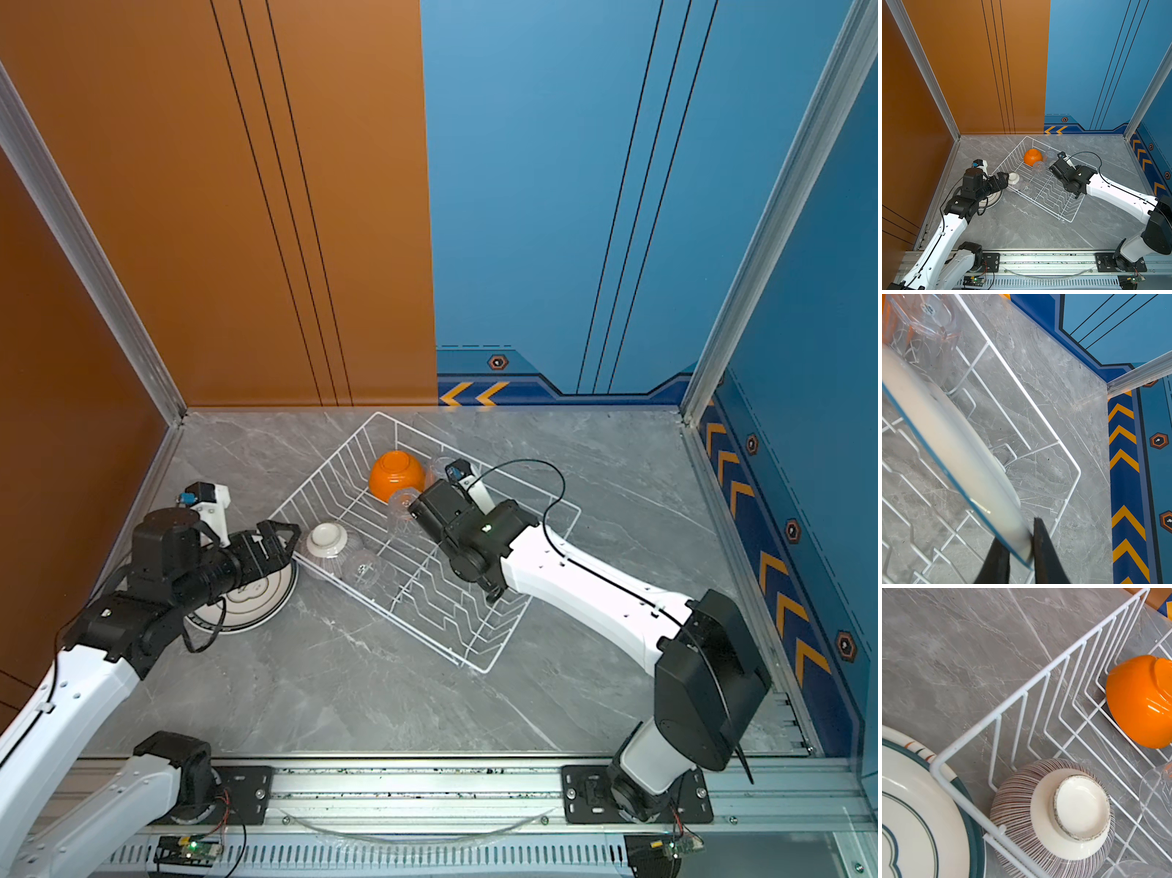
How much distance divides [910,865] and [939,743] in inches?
4.15

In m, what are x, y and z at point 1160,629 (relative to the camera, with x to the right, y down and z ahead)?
(0.230, -0.171, 0.500)

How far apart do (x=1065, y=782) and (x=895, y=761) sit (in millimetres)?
121

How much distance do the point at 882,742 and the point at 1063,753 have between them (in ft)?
0.530

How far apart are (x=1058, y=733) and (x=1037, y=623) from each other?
5.48 inches

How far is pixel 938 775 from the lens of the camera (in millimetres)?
166

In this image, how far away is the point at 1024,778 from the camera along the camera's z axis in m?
0.245

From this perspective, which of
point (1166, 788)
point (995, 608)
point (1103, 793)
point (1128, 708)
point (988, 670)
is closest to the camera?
point (1103, 793)

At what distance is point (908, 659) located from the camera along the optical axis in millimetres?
328

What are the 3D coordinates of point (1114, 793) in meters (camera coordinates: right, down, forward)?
(0.101, 0.065, 0.334)

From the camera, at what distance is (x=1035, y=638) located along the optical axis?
39.1cm

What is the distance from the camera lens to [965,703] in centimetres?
32.6

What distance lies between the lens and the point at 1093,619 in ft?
1.456

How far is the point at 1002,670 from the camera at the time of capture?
0.356m

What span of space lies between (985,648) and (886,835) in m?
0.203

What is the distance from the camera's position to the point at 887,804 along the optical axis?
242 millimetres

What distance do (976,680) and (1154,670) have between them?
0.189m

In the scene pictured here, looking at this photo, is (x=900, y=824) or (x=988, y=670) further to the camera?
(x=988, y=670)

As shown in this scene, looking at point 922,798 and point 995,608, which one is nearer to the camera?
point 922,798

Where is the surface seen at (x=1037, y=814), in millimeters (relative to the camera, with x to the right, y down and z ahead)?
(8, 56, 222)

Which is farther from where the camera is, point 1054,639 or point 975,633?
point 1054,639

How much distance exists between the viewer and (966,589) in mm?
386

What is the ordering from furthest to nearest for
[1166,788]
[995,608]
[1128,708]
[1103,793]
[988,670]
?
[995,608] > [988,670] > [1128,708] > [1166,788] > [1103,793]
